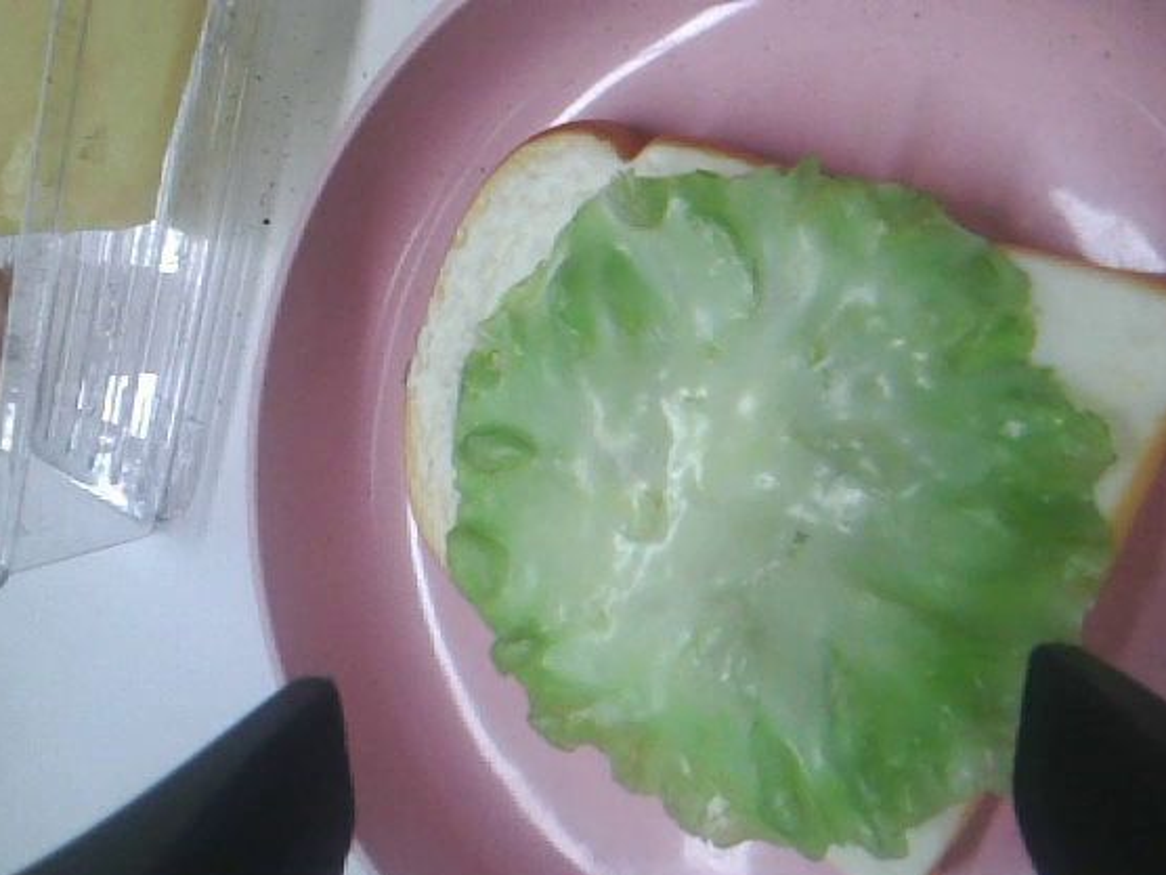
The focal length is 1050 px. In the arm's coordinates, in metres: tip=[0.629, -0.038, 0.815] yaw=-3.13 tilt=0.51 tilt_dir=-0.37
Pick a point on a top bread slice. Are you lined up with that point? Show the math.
Top bread slice: at (1135, 345)
Going straight down, the gripper lands at: (801, 618)
Error right in the image ≈ 0.044 m
Error up in the image ≈ 0.043 m
Image right, in the arm's axes = (cos(yaw), sin(yaw)) = (cos(-3.13), sin(-3.13)) = (-1.000, -0.012)
Image up, in the arm's axes = (-sin(yaw), cos(yaw)) = (0.012, -1.000)
Move = error right · image right + error up · image up = 0.044 · (-1.000, -0.012) + 0.043 · (0.012, -1.000) = (-0.043, -0.044) m
New position = tip + move = (0.629, -0.038) + (-0.043, -0.044) = (0.586, -0.082) m
Distance to move = √((-0.043)² + (-0.044)²) = 0.062 m
Lined up (within 0.02 m)? 0.062 ≥ 0.02, so no
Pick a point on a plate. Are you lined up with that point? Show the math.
Plate: at (1116, 135)
Going straight down, the gripper lands at: (801, 618)
Error right in the image ≈ 0.037 m
Error up in the image ≈ 0.074 m
Image right, in the arm's axes = (cos(yaw), sin(yaw)) = (cos(-3.13), sin(-3.13)) = (-1.000, -0.012)
Image up, in the arm's axes = (-sin(yaw), cos(yaw)) = (0.012, -1.000)
Move = error right · image right + error up · image up = 0.037 · (-1.000, -0.012) + 0.074 · (0.012, -1.000) = (-0.036, -0.074) m
New position = tip + move = (0.629, -0.038) + (-0.036, -0.074) = (0.593, -0.112) m
Distance to move = √((-0.036)² + (-0.074)²) = 0.082 m
Lined up (within 0.02 m)? 0.082 ≥ 0.02, so no
